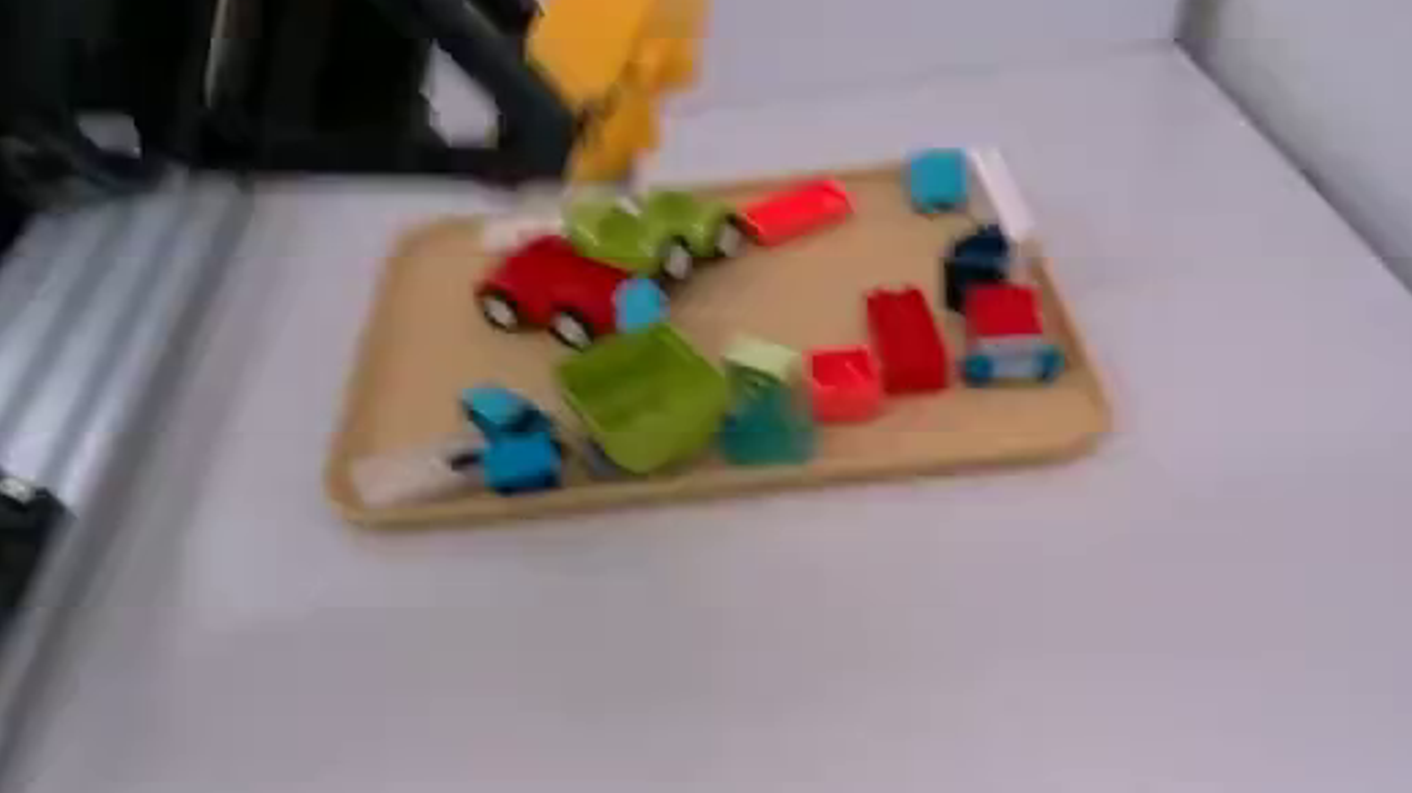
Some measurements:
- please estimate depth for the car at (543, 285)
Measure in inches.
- It's roughly 23.1 in from the lens.
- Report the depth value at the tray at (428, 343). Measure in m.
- That's 0.607 m.
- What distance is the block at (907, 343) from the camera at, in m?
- It's 0.533 m away.
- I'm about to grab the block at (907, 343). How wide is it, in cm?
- 3.2 cm, roughly.
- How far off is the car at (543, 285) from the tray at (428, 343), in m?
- That's roughly 0.076 m.
